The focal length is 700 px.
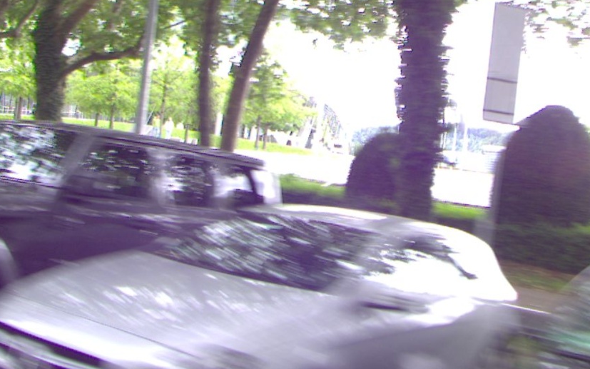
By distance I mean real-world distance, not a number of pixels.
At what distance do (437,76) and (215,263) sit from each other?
1155cm

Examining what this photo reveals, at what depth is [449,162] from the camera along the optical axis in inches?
585

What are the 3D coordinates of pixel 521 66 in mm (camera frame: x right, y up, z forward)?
(2435, 1229, 7436)

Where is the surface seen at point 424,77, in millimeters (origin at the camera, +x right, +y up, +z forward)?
(2816, 2222, 15034)

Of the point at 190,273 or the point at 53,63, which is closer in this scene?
the point at 190,273

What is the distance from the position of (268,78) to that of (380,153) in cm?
786

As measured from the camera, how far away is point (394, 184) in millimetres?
17748

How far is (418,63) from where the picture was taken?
15067 mm

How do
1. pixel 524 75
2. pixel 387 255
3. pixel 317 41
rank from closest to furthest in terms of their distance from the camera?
pixel 387 255 < pixel 524 75 < pixel 317 41

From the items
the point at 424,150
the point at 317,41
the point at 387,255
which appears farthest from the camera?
the point at 317,41

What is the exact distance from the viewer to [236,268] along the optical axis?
4294mm

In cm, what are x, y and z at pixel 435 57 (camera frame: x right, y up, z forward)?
(304, 262, 1496)

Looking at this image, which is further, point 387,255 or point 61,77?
point 61,77

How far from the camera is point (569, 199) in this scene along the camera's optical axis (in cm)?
1495

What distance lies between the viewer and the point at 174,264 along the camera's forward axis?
430 cm

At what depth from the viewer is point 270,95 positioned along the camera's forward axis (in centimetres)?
2565

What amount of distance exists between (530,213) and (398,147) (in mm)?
3212

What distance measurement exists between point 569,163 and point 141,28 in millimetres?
14281

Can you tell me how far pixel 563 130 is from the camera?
601 inches

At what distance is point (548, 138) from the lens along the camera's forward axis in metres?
15.3

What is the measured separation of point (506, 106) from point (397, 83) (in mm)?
8015

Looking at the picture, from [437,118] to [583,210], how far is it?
373cm

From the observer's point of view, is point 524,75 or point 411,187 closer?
point 524,75
